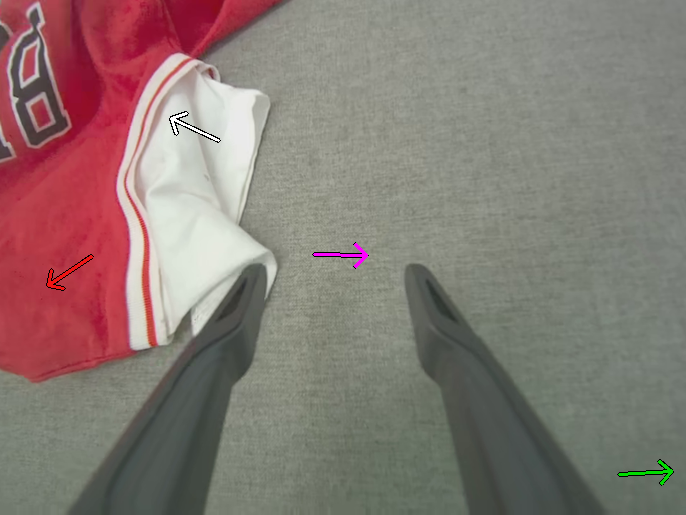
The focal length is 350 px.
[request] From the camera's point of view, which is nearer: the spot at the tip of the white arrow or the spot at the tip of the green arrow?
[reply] The spot at the tip of the green arrow
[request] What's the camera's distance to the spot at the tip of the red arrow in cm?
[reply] About 15.4 centimeters
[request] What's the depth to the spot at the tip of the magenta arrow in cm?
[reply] About 15.3 centimeters
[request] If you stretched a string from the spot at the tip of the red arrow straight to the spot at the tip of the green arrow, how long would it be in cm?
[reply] About 26.2 centimeters
